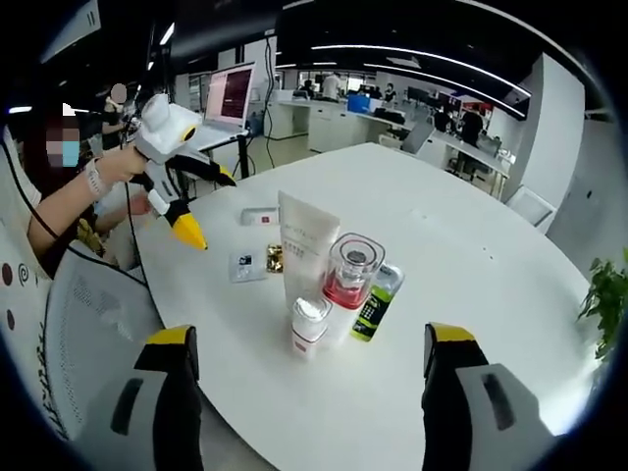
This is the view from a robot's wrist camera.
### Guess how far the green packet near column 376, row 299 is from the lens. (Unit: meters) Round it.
Depth: 0.30 meters.

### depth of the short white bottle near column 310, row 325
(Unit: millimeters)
I'd say 162 millimeters.

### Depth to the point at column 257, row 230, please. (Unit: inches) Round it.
That's 17 inches.

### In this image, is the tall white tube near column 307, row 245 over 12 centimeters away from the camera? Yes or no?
Yes

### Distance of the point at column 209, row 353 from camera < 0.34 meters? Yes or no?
Yes

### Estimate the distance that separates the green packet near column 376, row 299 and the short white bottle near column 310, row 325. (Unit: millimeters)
Close to 175 millimeters.

